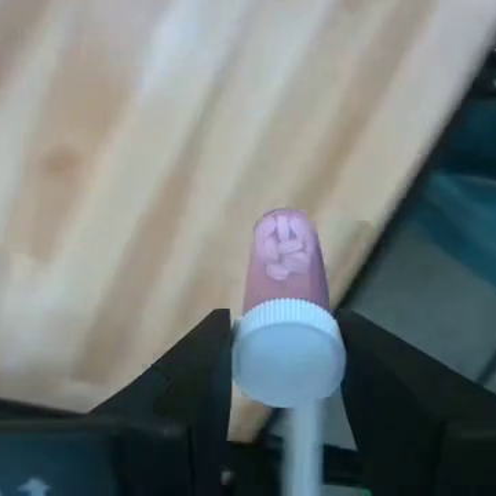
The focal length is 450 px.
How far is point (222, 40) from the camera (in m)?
0.28
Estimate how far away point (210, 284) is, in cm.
35.3
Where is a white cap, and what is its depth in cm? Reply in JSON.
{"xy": [288, 350], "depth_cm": 9.3}
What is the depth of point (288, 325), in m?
0.09
